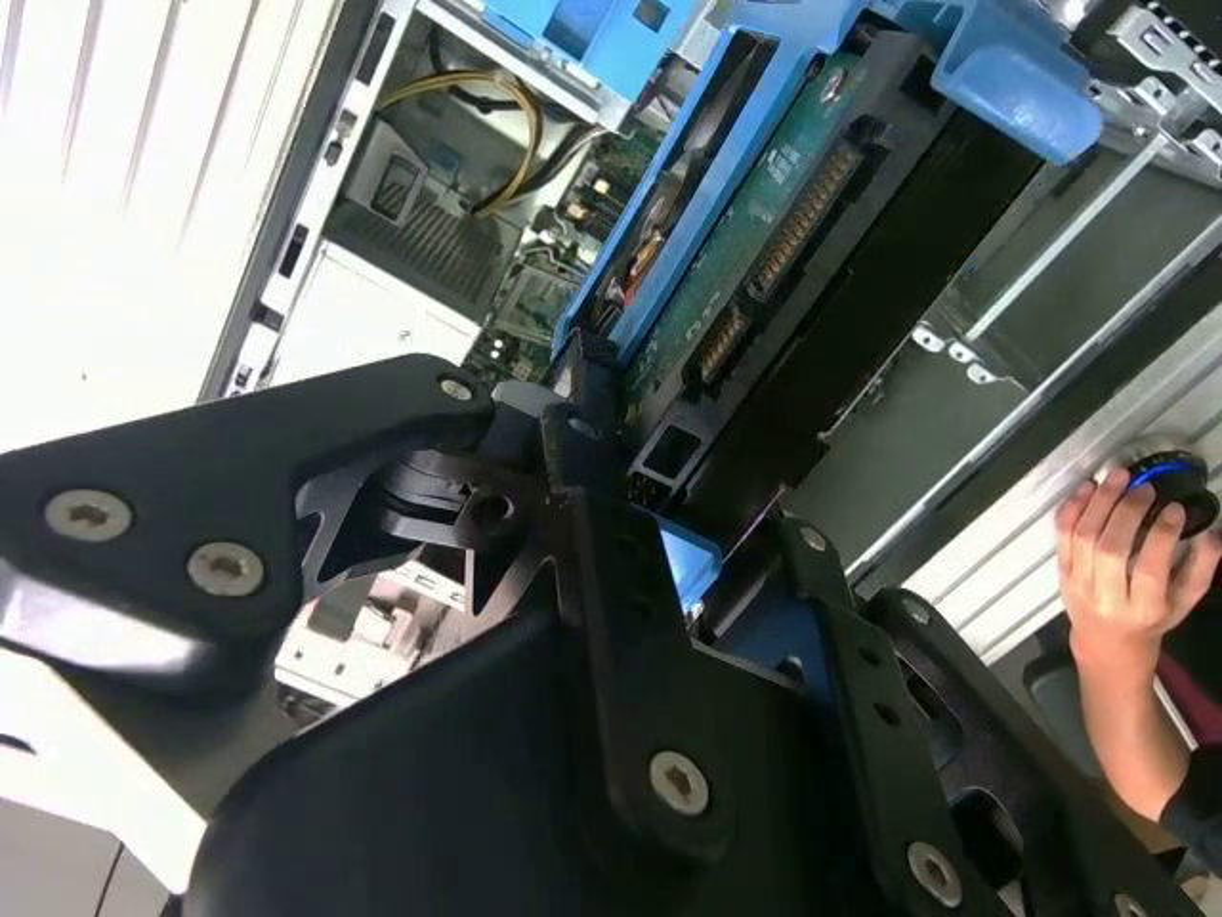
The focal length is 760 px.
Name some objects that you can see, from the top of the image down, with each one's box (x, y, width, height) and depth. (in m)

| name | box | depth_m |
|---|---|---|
| green circuit board | [622, 53, 243, 371] | 0.116 |
| yellow cable | [378, 71, 164, 145] | 0.400 |

